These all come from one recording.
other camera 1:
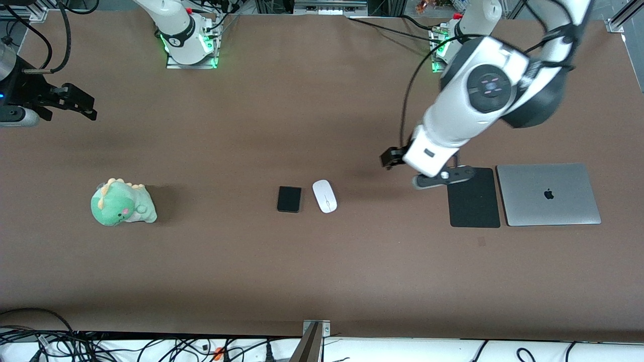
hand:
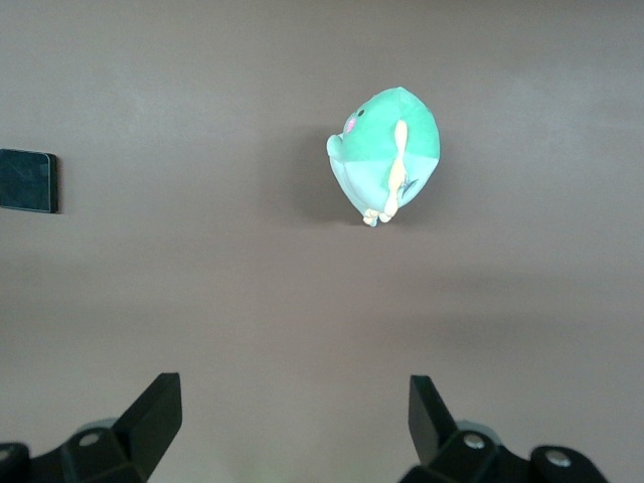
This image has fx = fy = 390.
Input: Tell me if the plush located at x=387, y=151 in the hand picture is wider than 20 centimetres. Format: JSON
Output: {"answer": false}
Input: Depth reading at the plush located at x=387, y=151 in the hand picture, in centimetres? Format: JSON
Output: {"answer_cm": 38}
